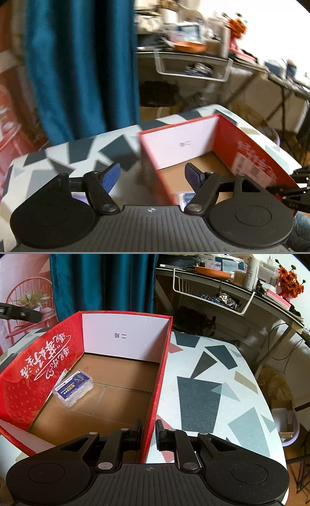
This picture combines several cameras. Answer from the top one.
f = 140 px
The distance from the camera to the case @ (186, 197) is 26.6 cm.
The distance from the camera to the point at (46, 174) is 32.7 cm.
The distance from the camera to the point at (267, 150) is 40.6 cm.
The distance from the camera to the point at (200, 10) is 72.8 cm.
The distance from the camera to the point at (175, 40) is 68.0 cm.
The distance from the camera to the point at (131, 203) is 28.8 cm.
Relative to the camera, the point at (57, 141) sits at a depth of 43.6 cm.
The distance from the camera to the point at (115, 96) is 49.1 cm.
